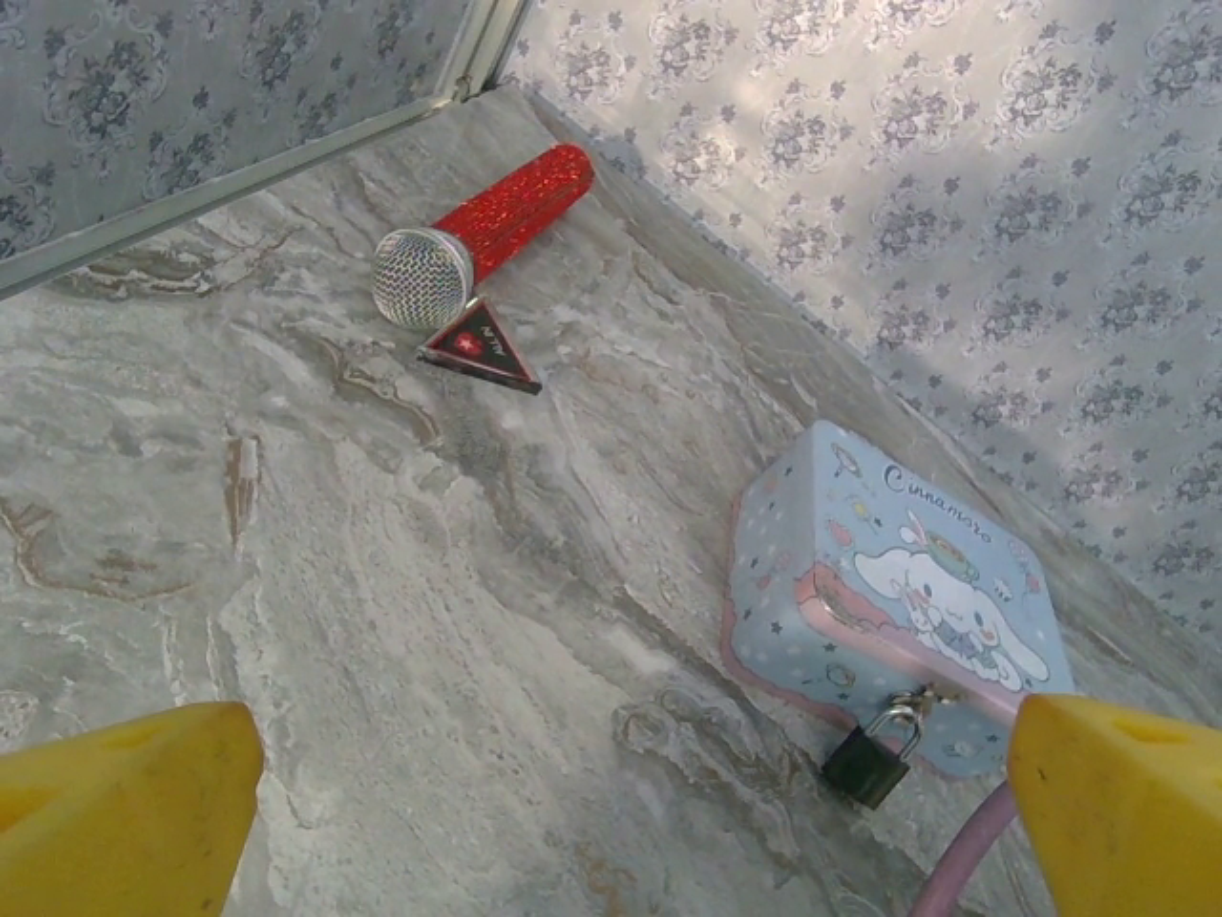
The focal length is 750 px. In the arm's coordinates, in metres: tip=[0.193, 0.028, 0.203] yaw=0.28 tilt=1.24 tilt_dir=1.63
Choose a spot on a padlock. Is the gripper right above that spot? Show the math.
Padlock: at (873, 759)
Spot straight below the gripper: below the image
Error right in the image ≈ 0.238 m
Error up in the image ≈ 0.095 m
Image right, in the arm's axes = (cos(yaw), sin(yaw)) = (cos(0.28), sin(0.28)) = (0.961, 0.276)
Image up, in the arm's axes = (-sin(yaw), cos(yaw)) = (-0.276, 0.961)
Move = error right × image right + error up × image up = 0.238 × (0.961, 0.276) + 0.095 × (-0.276, 0.961) = (0.202, 0.157) m
New position = tip + move = (0.193, 0.028) + (0.202, 0.157) = (0.395, 0.185) m
Distance to move = √(0.202² + 0.157²) = 0.256 m
Lined up (within 0.02 m)? 0.256 ≥ 0.02, so no
